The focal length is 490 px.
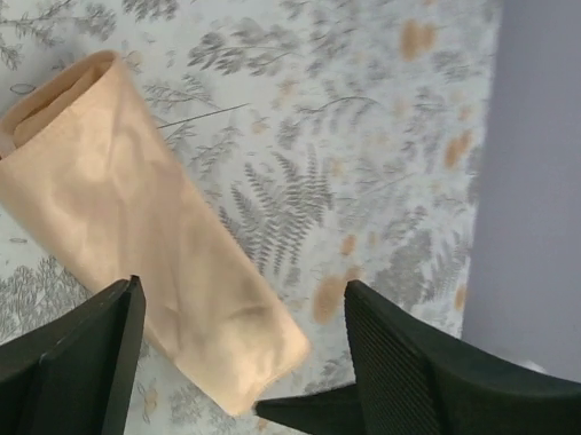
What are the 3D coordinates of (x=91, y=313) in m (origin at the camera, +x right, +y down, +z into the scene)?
(-0.045, 0.022, 0.107)

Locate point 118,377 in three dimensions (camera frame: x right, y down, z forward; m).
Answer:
(-0.044, 0.041, 0.121)

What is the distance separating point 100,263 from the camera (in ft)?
0.805

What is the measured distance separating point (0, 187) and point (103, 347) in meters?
0.135

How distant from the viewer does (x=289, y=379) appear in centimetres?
43.7

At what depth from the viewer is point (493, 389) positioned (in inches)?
2.60

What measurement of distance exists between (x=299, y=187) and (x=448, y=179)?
0.305 m

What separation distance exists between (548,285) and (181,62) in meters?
0.694

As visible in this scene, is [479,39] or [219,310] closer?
[219,310]

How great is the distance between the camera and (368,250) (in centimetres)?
50.7

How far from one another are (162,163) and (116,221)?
4.0cm

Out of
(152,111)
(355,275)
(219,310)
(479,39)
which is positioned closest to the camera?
(152,111)

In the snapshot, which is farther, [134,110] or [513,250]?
[513,250]

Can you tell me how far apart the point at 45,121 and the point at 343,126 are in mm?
270

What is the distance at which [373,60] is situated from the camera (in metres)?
0.451

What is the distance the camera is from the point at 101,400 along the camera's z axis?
107 mm

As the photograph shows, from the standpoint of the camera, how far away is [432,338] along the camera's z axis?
0.099 m

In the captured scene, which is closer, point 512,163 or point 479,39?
point 479,39

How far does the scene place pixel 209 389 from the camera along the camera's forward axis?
33.0cm

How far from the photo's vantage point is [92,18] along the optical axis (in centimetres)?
24.0

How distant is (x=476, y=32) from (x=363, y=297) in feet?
1.918

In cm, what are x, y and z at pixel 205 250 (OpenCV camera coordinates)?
(-5.3, 2.0, 30.0)

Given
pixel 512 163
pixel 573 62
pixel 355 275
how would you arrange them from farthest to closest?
1. pixel 512 163
2. pixel 573 62
3. pixel 355 275
